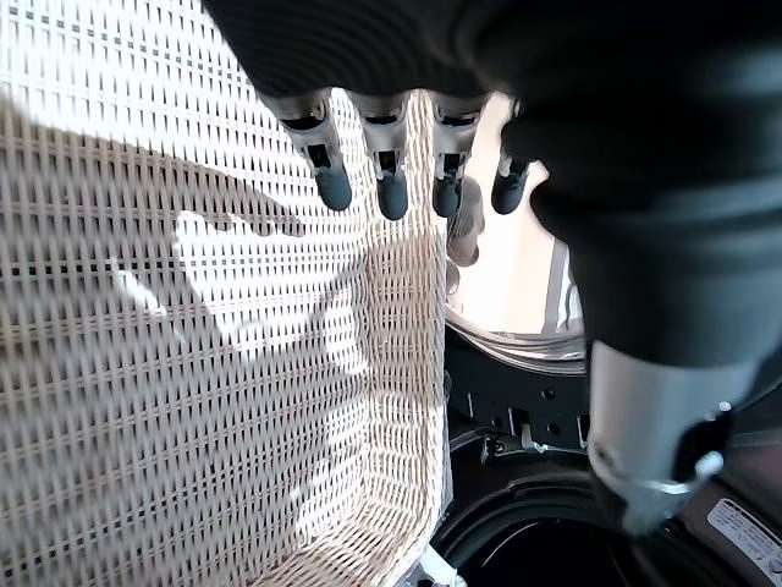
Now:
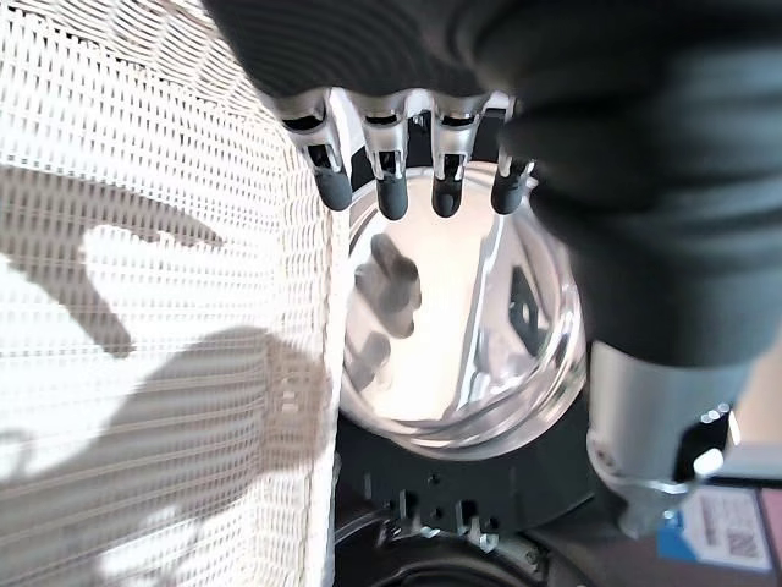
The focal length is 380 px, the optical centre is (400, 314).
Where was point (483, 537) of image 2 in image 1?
hidden
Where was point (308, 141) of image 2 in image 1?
on the gripper
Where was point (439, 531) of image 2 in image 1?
[547, 447]
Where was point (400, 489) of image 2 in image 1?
[506, 406]
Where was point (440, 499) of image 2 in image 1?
[555, 414]
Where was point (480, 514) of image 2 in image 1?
hidden
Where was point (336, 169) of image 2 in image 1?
on the gripper
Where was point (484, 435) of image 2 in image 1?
hidden
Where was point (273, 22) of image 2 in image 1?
on the gripper
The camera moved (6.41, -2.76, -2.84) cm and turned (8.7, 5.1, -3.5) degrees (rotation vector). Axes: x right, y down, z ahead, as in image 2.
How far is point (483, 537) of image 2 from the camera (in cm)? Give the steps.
Same point in image 1: hidden, so can't triangulate
Depth by eye ≈ 35.2 cm
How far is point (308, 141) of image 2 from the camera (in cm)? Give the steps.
Same point in image 1: it moves with the camera, so can't triangulate
Depth by eye ≈ 12.6 cm
